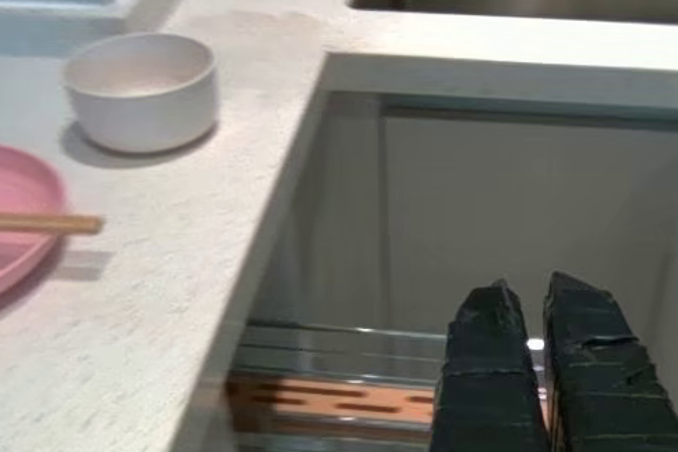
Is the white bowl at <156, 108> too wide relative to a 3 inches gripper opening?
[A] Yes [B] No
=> A
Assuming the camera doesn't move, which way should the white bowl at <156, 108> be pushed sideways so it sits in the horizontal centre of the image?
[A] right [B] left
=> A
